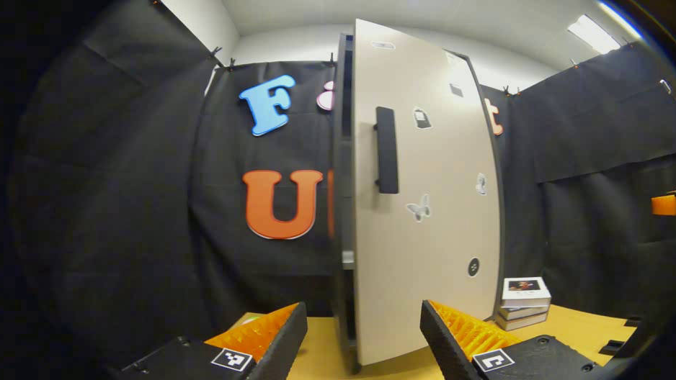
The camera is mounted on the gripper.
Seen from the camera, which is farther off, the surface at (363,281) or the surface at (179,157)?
the surface at (179,157)
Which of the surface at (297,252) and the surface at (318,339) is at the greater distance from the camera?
the surface at (297,252)
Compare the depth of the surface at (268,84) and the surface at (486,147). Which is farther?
the surface at (268,84)
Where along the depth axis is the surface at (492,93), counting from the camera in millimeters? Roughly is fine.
990 mm
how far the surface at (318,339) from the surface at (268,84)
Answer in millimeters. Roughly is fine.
1206 mm
